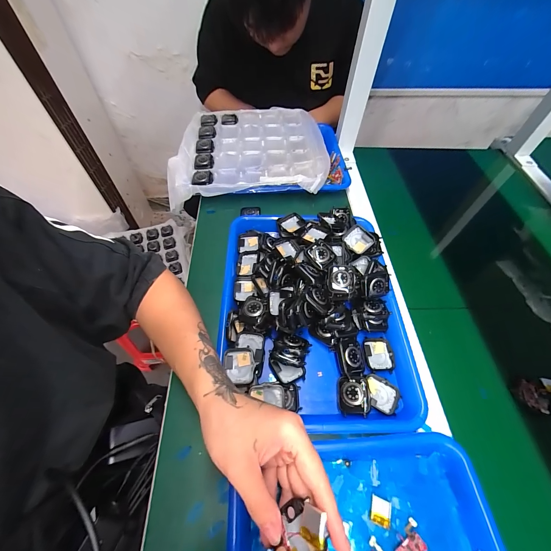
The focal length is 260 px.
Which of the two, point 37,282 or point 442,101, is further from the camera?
point 442,101

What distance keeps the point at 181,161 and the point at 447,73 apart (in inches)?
45.02

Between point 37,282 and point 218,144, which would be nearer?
point 37,282

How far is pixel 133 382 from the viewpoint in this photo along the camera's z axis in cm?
46.8

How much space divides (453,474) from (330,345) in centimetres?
18.0

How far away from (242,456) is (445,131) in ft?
5.01

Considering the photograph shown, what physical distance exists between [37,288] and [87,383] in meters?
0.12

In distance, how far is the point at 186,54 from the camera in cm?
91.6

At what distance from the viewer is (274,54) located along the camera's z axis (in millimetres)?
663

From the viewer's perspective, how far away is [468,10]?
817 mm

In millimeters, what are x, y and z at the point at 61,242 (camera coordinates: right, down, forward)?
(-222, -35, 273)

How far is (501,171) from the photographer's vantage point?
66.4 centimetres

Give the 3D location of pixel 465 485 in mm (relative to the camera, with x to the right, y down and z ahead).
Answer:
(196, 217, 271)

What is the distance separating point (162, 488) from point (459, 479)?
31.5 cm

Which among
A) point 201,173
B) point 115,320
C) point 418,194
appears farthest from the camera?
point 418,194

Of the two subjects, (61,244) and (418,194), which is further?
(418,194)

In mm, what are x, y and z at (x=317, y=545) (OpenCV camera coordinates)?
(29, 183, 178)

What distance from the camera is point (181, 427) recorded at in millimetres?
310

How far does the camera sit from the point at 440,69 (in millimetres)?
1011

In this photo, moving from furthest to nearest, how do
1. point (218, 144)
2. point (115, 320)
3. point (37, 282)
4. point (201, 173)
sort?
1. point (218, 144)
2. point (201, 173)
3. point (115, 320)
4. point (37, 282)

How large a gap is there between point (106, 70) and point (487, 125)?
1.58 meters

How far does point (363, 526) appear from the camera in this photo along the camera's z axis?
260 mm

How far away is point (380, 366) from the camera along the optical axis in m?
0.35
